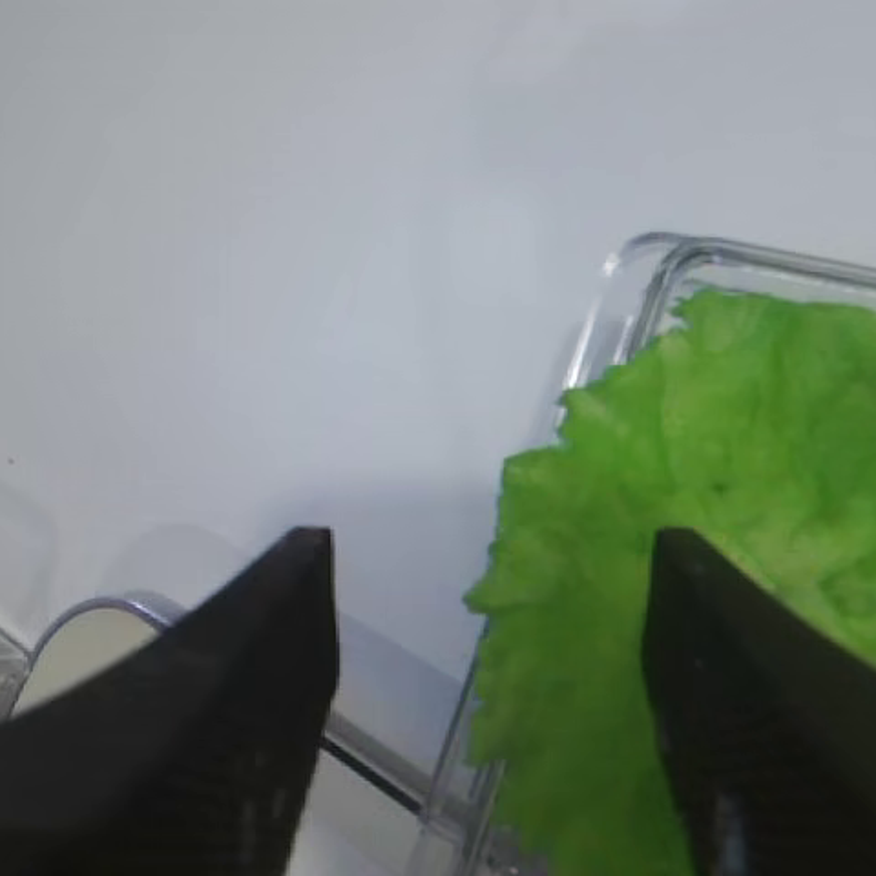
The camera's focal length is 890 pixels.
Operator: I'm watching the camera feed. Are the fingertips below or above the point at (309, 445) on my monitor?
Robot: The fingertips appear below the point at (309, 445) in the shot.
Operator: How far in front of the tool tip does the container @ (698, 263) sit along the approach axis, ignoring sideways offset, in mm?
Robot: Something like 53 mm.
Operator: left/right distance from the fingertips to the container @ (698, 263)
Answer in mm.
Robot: 37 mm right, approximately.
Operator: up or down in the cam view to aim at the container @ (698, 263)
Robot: Up, as the camera sees it.
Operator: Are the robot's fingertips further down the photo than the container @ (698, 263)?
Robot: Yes.
